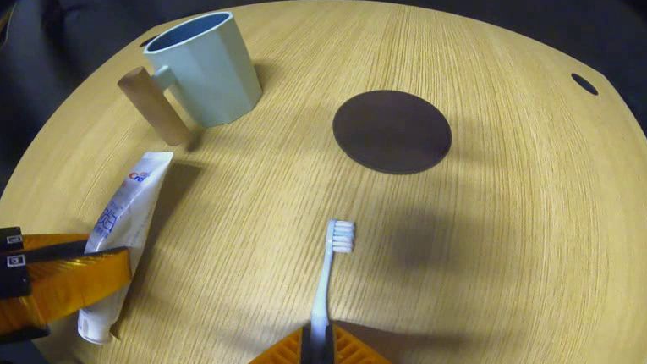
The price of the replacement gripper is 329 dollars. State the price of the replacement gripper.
The replacement gripper costs 329 dollars.
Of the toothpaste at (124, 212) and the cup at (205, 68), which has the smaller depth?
The toothpaste.
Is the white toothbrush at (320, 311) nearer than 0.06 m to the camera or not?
No.
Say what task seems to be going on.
Handling a toothbrush and toothpaste
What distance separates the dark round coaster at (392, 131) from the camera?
Around 0.184 m.
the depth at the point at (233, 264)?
Around 0.143 m.
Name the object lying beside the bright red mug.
The mug is pale blue-green; a tube lies beside it.
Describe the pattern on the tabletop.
The tabletop has a fine, streaky wood grain.
